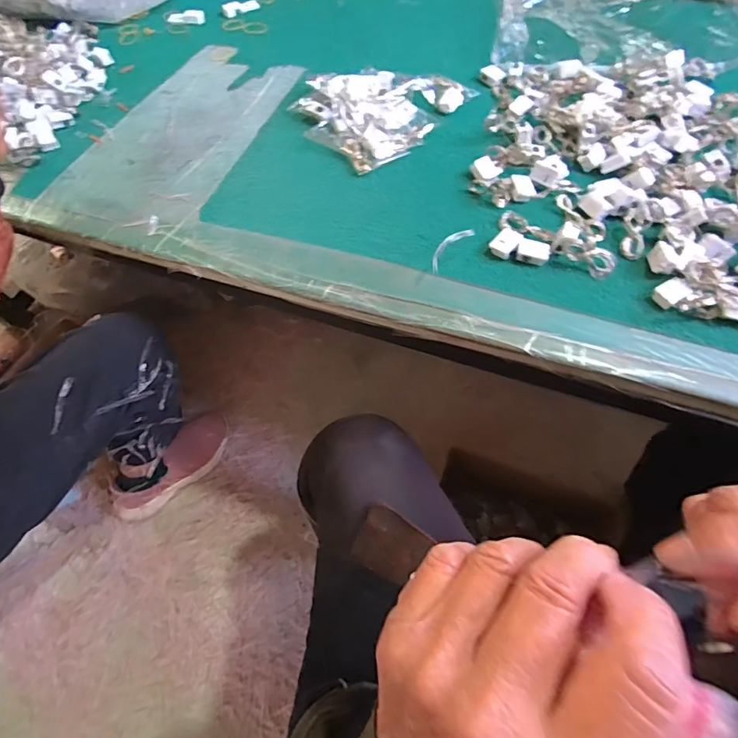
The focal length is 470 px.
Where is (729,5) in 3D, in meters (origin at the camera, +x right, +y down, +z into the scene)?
(0.467, -0.474, 0.590)

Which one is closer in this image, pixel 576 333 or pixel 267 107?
pixel 576 333

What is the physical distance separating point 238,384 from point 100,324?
0.44 metres

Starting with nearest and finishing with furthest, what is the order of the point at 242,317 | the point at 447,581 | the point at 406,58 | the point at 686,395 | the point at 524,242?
the point at 447,581
the point at 686,395
the point at 524,242
the point at 406,58
the point at 242,317

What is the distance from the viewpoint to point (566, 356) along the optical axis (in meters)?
0.42

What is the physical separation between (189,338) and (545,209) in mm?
834

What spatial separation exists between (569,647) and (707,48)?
0.78 metres

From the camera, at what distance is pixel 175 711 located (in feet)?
2.60

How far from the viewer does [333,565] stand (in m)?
0.44

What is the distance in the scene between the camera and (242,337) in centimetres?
107.7

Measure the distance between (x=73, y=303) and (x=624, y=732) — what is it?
1.02 metres

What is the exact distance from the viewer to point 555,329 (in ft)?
1.41

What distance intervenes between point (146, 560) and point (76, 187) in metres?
0.67

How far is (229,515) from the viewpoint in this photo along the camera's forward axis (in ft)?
3.00

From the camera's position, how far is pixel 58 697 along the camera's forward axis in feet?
2.61

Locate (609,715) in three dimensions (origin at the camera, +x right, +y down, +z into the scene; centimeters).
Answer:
(6.3, 9.1, 13.6)

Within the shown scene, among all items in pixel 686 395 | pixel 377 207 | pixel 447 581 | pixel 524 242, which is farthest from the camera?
pixel 377 207

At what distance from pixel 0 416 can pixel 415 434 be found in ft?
2.40

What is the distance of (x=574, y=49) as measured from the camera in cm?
62.1

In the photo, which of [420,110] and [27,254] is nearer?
[420,110]

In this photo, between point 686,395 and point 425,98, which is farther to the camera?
point 425,98

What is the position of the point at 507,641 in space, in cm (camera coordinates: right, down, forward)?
(4.3, 8.5, 15.7)

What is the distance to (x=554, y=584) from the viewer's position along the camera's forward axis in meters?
0.16
